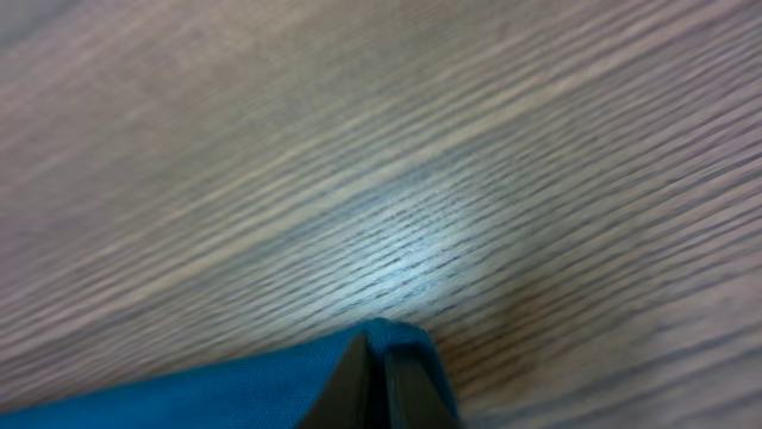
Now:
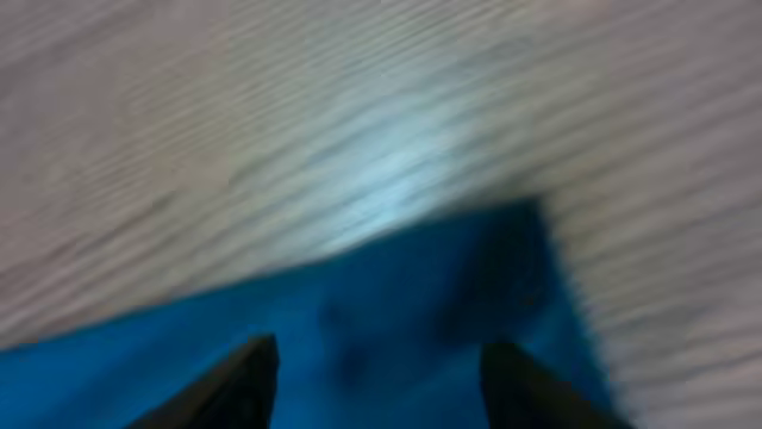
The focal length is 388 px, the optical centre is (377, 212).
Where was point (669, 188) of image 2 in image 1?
out of view
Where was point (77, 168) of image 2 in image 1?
out of view
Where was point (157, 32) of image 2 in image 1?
[78, 371]
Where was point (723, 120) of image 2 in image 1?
out of view
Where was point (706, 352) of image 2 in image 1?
out of view
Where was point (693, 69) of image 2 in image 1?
out of view
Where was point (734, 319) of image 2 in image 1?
out of view
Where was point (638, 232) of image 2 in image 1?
out of view
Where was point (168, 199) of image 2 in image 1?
out of view
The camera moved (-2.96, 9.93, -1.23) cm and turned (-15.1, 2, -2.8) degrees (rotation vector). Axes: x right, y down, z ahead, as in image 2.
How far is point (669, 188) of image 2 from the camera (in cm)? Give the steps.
Same point in image 1: out of view, so can't triangulate
Estimated depth ≈ 14.1 cm
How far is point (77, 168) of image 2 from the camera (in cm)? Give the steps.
Same point in image 1: out of view, so can't triangulate
Estimated depth ≈ 18.6 cm
